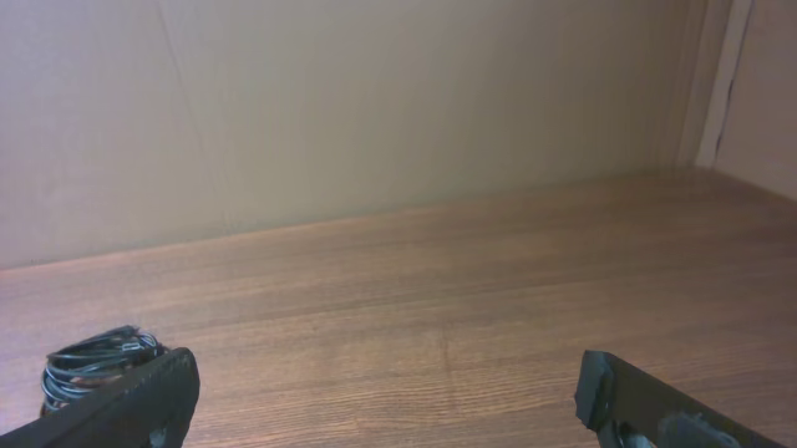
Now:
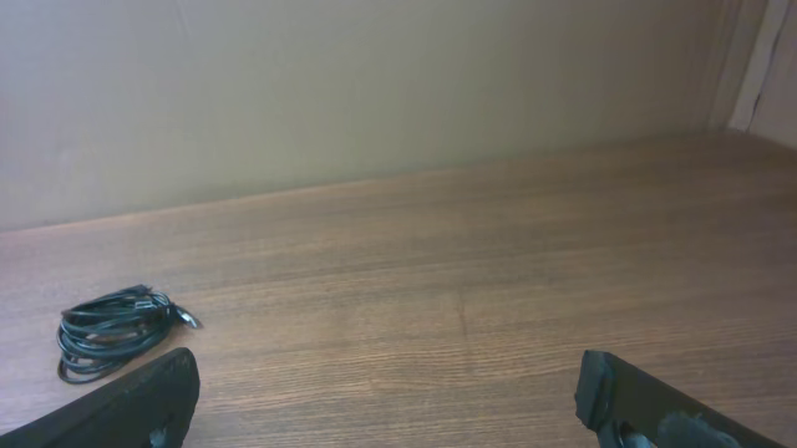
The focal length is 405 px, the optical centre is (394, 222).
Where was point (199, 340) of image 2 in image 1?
hidden
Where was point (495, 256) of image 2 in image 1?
[477, 293]
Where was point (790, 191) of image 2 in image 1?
[751, 226]
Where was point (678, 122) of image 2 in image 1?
[649, 160]
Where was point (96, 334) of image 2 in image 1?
[81, 377]
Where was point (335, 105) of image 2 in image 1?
[323, 146]
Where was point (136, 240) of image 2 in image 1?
[124, 280]
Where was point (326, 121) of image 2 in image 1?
[315, 161]
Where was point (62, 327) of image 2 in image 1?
[47, 371]
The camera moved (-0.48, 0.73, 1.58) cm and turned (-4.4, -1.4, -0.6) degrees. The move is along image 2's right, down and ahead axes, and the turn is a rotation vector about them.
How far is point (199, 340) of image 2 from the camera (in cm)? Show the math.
Match in image 1: hidden, so can't triangulate
Depth by eye ≈ 35.8 cm
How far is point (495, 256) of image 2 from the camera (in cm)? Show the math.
Match in image 1: (477, 293)
Lens distortion: small
Without the rotation = (477, 293) rotated by (4.4, 1.4, 0.6) degrees = (486, 263)
Parallax in x = 486 - 495 = -9 px, too small to triangulate
Depth by eye ≈ 40.6 cm
